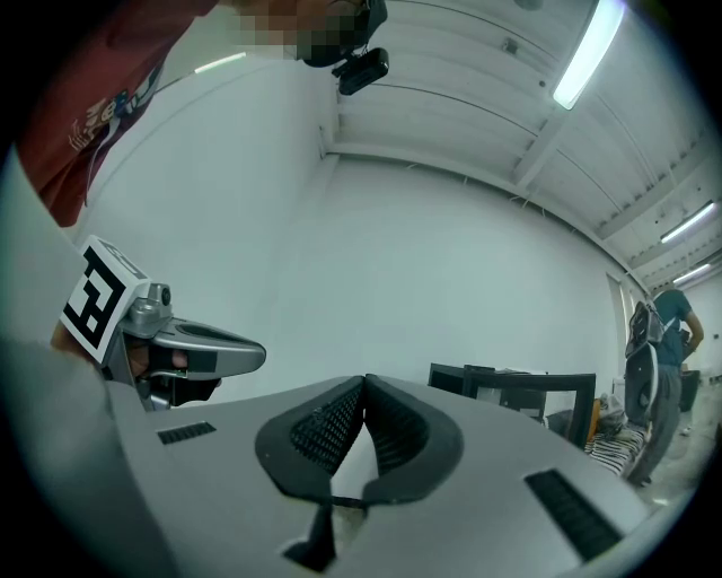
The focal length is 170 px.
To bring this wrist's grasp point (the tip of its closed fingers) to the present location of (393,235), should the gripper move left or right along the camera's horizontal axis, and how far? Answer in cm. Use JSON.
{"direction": "right", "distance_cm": 23.0}

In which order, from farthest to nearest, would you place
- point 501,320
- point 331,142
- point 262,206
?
point 331,142
point 501,320
point 262,206

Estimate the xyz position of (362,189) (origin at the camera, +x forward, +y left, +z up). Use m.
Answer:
(1.396, 0.007, 0.867)

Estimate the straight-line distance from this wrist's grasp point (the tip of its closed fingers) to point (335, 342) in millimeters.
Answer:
937

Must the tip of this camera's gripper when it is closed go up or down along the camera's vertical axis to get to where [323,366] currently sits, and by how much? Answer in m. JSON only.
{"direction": "down", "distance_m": 0.419}

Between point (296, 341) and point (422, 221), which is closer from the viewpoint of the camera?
point (296, 341)

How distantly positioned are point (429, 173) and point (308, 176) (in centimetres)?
120.7

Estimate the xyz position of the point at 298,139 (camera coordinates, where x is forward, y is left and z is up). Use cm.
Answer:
(102.3, 50.1, 113.2)

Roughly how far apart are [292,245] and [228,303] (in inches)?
23.85

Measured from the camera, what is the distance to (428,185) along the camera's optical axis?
4.746ft

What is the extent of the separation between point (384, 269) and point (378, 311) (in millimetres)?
290

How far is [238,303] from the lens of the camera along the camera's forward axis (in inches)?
33.11

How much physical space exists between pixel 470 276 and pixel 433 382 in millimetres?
820

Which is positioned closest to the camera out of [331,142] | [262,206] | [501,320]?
[262,206]

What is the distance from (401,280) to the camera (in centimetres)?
112.2

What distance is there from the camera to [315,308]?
104.9 centimetres

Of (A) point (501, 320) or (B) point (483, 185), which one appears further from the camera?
(B) point (483, 185)

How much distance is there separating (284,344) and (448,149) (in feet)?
7.365

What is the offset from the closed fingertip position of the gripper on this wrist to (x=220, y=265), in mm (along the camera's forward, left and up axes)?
(583, 694, 154)

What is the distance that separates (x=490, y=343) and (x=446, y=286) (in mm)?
515

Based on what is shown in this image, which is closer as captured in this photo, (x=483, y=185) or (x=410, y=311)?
(x=410, y=311)

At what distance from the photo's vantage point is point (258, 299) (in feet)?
3.318

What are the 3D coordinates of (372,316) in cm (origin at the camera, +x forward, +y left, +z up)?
(104.0, -5.8, -18.7)

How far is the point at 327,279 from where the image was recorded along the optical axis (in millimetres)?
1113

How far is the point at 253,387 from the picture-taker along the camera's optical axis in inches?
34.80

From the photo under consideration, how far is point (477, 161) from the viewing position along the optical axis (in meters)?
1.352

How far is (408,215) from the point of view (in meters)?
1.311
